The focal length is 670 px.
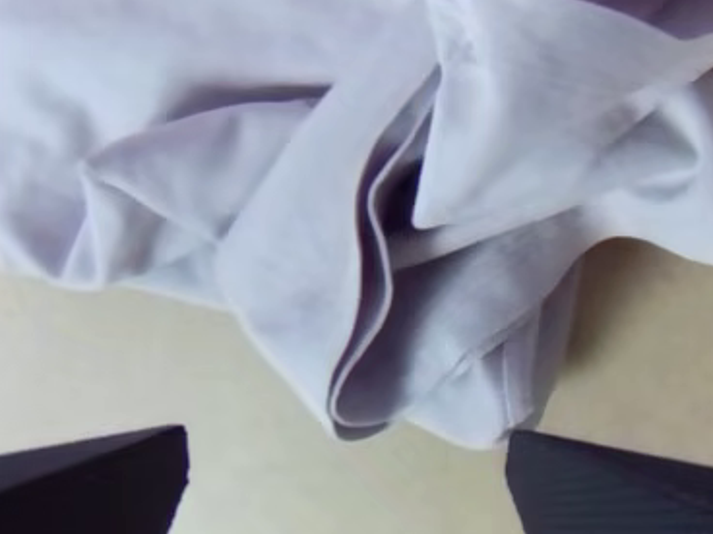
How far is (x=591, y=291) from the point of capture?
0.216 meters

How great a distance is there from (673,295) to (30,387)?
31.5 cm

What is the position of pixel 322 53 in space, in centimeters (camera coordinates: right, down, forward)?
(-1.1, -7.0, 21.1)

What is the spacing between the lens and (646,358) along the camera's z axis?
0.215 metres

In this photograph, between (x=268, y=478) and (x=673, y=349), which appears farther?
(x=268, y=478)

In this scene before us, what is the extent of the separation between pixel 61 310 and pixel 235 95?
0.499ft

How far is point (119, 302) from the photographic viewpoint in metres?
0.289

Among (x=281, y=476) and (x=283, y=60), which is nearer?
(x=283, y=60)

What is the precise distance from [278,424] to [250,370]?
0.026 m

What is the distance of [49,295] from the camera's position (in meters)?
0.304

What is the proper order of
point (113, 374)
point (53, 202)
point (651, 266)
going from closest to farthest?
point (651, 266)
point (53, 202)
point (113, 374)

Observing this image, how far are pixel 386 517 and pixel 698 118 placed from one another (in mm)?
203

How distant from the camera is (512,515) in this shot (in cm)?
24.7

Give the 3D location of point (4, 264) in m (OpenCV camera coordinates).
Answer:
(-0.158, -0.002, 0.271)

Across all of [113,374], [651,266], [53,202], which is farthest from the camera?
[113,374]

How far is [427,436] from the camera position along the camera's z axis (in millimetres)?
251

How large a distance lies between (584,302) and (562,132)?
0.094 metres

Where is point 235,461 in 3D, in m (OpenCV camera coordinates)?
(-0.055, 0.088, 0.289)

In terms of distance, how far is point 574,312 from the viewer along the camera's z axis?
219mm

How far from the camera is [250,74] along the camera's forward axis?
222 mm

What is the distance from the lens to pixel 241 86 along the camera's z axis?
22.4 centimetres

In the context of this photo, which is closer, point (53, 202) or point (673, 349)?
point (673, 349)

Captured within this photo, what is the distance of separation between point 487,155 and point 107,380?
23.4cm
